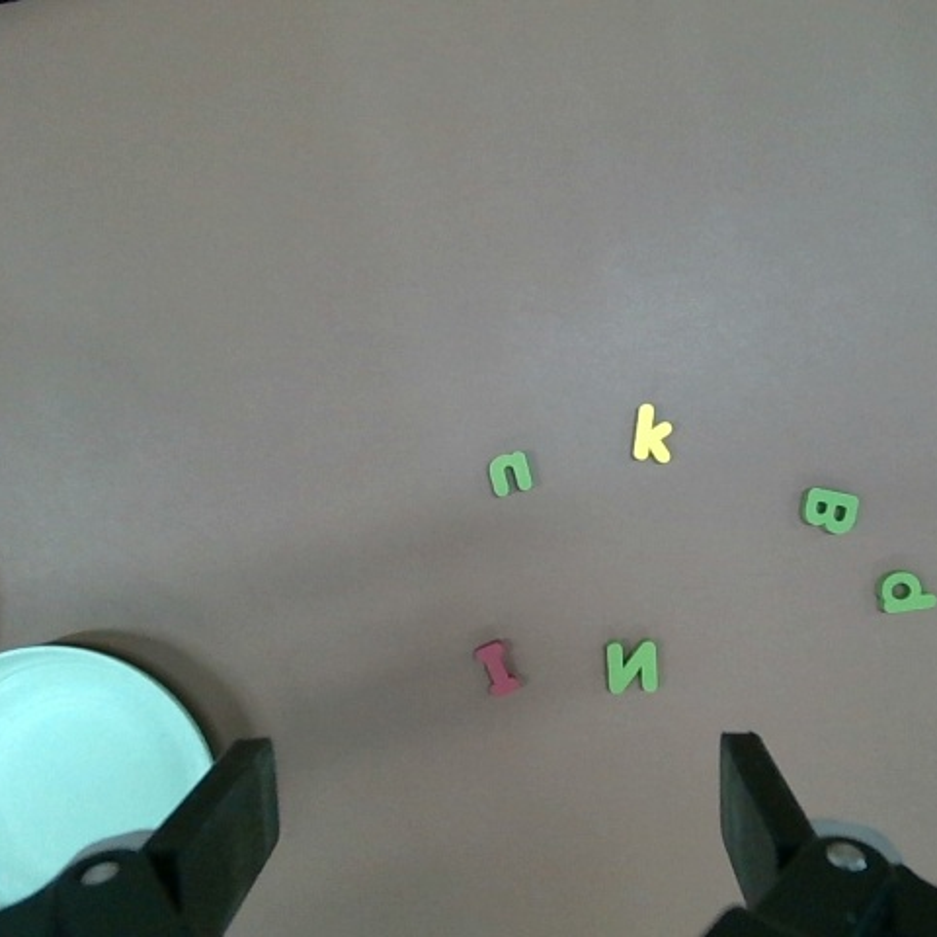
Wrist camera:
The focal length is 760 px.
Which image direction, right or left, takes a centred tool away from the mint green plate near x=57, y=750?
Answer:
right
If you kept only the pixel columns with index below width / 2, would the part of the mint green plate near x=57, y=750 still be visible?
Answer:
yes
